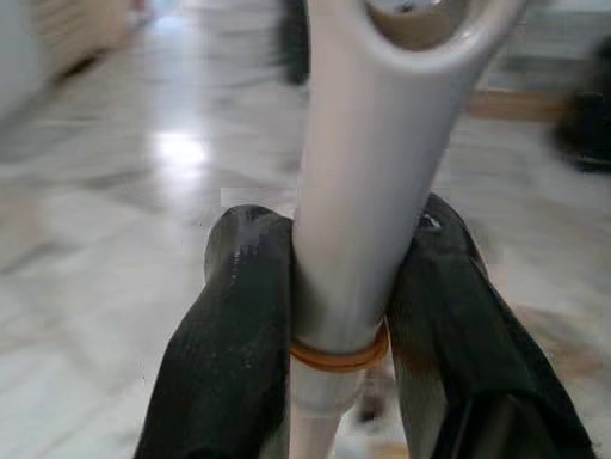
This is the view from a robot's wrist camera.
Euclidean distance pixel <363, 452> to the broom handle at <375, 146> (mm):
920
the broom handle at <375, 146> camera range (mm):
64
pixel <278, 262> or pixel <310, 435> in front:
pixel <278, 262>
pixel <356, 362> distance from viewpoint (mm):
98
camera depth of pixel <363, 452> (mm):
882
